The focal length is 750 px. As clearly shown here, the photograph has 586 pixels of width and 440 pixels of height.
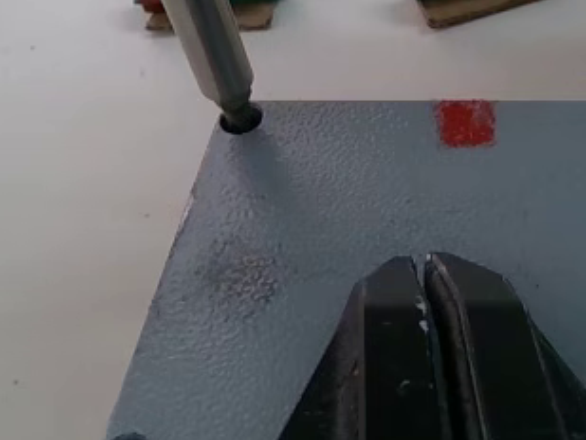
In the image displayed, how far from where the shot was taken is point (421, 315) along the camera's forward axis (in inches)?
3.24

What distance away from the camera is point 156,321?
0.108m

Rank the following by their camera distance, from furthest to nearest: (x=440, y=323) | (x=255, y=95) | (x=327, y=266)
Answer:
(x=255, y=95) > (x=327, y=266) > (x=440, y=323)

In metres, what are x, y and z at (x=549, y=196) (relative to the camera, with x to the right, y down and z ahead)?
(0.038, -0.004, 0.108)

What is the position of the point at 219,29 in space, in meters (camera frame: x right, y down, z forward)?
(-0.011, -0.029, 0.114)

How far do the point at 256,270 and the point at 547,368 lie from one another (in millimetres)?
49

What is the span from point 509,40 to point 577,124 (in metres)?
0.103

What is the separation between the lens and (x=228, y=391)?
0.099 m

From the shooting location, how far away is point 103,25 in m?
0.249

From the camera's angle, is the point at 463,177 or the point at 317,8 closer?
the point at 463,177

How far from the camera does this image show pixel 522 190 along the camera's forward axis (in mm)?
110

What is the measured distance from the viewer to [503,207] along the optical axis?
0.108 m

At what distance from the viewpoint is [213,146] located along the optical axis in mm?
126

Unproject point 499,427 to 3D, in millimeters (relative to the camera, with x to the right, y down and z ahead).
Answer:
(18, 18, 62)

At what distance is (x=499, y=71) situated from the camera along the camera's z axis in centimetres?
20.6

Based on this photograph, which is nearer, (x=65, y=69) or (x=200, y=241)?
(x=200, y=241)

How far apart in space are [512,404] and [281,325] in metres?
0.044

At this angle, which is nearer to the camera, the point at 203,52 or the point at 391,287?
the point at 391,287

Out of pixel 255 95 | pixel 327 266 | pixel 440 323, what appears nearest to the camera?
pixel 440 323

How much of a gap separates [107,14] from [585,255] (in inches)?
7.74

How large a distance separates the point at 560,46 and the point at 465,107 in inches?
3.99

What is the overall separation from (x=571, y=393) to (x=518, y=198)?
0.045 metres

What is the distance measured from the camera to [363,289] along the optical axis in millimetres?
89
